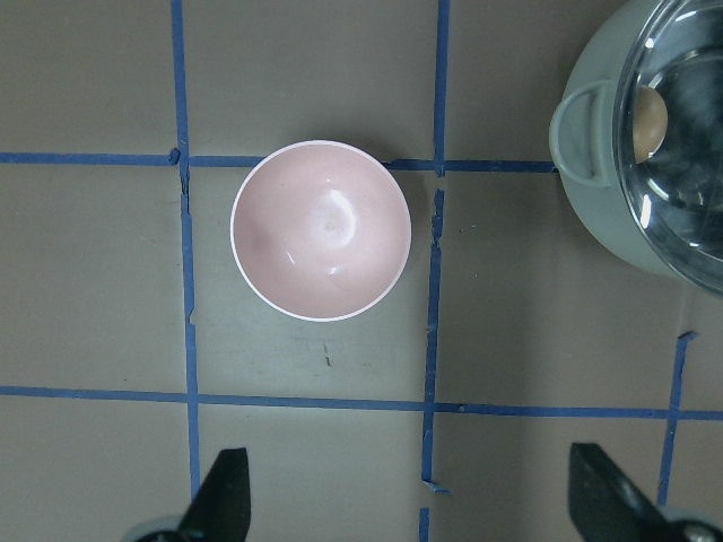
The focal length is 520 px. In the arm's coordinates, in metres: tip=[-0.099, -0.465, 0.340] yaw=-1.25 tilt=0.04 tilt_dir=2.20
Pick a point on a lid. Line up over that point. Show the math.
Lid: at (673, 180)
Spot straight below the gripper: (393, 287)
Offset right in the picture: about 0.233 m
Offset up in the picture: about 0.093 m
Picture right, in the arm's axes = (cos(yaw), sin(yaw)) = (cos(-1.25), sin(-1.25)) = (0.315, -0.949)
Picture up, in the arm's axes = (-sin(yaw), cos(yaw)) = (0.949, 0.315)
Move = offset right * picture right + offset up * picture up = 0.233 * (0.315, -0.949) + 0.093 * (0.949, 0.315) = (0.162, -0.192) m
Goal = tip + move = (-0.099, -0.465) + (0.162, -0.192) = (0.063, -0.657) m
Distance to move = sqrt(0.162^2 + (-0.192)^2) = 0.251 m
Already lined up (within 0.02 m)? 0.251 >= 0.02, so no
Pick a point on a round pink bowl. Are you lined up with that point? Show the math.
Round pink bowl: at (322, 225)
Spot straight below the gripper: (393, 287)
Offset right in the picture: about -0.065 m
Offset up in the picture: about 0.062 m
Picture right, in the arm's axes = (cos(yaw), sin(yaw)) = (cos(-1.25), sin(-1.25)) = (0.315, -0.949)
Picture up, in the arm's axes = (-sin(yaw), cos(yaw)) = (0.949, 0.315)
Move = offset right * picture right + offset up * picture up = -0.065 * (0.315, -0.949) + 0.062 * (0.949, 0.315) = (0.038, 0.081) m
Goal = tip + move = (-0.099, -0.465) + (0.038, 0.081) = (-0.061, -0.384) m
Distance to move = sqrt(0.038^2 + 0.081^2) = 0.089 m
Lined up (within 0.02 m)? 0.089 >= 0.02, so no
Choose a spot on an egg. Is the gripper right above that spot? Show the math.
Egg: at (651, 112)
Spot straight below the gripper: (393, 287)
Offset right in the picture: about 0.196 m
Offset up in the picture: about 0.142 m
Picture right, in the arm's axes = (cos(yaw), sin(yaw)) = (cos(-1.25), sin(-1.25)) = (0.315, -0.949)
Picture up, in the arm's axes = (-sin(yaw), cos(yaw)) = (0.949, 0.315)
Move = offset right * picture right + offset up * picture up = 0.196 * (0.315, -0.949) + 0.142 * (0.949, 0.315) = (0.196, -0.141) m
Goal = tip + move = (-0.099, -0.465) + (0.196, -0.141) = (0.097, -0.606) m
Distance to move = sqrt(0.196^2 + (-0.141)^2) = 0.241 m
Lined up (within 0.02 m)? 0.241 >= 0.02, so no
